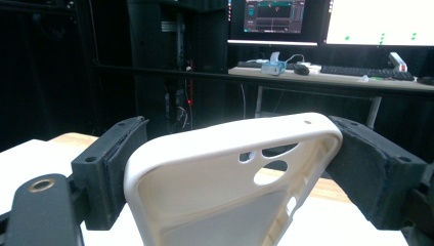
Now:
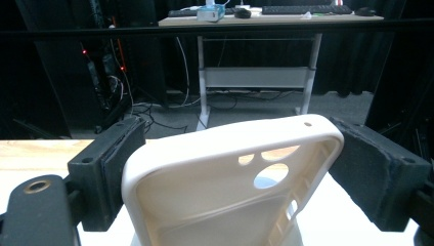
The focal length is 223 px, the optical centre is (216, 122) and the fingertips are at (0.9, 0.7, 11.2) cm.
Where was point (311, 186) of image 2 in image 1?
[309, 183]
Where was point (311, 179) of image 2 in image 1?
[309, 176]
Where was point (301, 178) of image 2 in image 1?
[300, 176]
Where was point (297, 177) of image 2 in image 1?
[296, 175]
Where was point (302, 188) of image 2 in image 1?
[301, 185]
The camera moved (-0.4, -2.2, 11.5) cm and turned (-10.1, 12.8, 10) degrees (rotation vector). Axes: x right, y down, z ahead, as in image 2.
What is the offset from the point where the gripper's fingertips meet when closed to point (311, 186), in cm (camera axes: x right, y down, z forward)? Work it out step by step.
Match in image 1: (309, 183)
Lens distortion: small
Without the rotation = (309, 183) rotated by (10.1, -12.8, -10) degrees = (258, 128)
Shift in y = 128 - 186 = -58 px
Pixels from centre = 128 - 122 = 6 px
Depth = (focal length · move down - pixels from centre · move ahead) / shift = (223 · (-2.2) - 6 · 11.5) / (-58) = (-490.6 - 69) / (-58) = -559.6 / (-58) = 9.6 cm
Right of the camera = (x - centre x) · depth / focal length = (311 - 216) · 9.6 / 223 = 4.1 cm
Down from the camera = (y - centre y) · depth / focal length = (186 - 122) · 9.6 / 223 = 2.8 cm
Offset = (right, down, depth) - fingertips = (4.1, 2.8, 9.6) - (0.9, 0.7, 11.2) = (3.2, 2.1, -1.6) cm
If I closed now, would that point be between the fingertips? maybe
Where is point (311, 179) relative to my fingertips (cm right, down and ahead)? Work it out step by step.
Match in image 1: (309, 176)
Lens distortion: small
Without the rotation = (309, 176) rotated by (10.1, -12.8, -10) degrees = (257, 122)
Shift in y = 122 - 179 = -57 px
Pixels from centre = 122 - 122 = 0 px
Depth = (focal length · move down - pixels from centre · move ahead) / shift = (223 · (-2.2) - 0 · 11.5) / (-57) = (-490.6 - 0) / (-57) = -490.6 / (-57) = 8.6 cm
Right of the camera = (x - centre x) · depth / focal length = (311 - 216) · 8.6 / 223 = 3.7 cm
Down from the camera = (y - centre y) · depth / focal length = (179 - 122) · 8.6 / 223 = 2.2 cm
Offset = (right, down, depth) - fingertips = (3.7, 2.2, 8.6) - (0.9, 0.7, 11.2) = (2.8, 1.5, -2.6) cm
If I closed now, would that point be between the fingertips? maybe
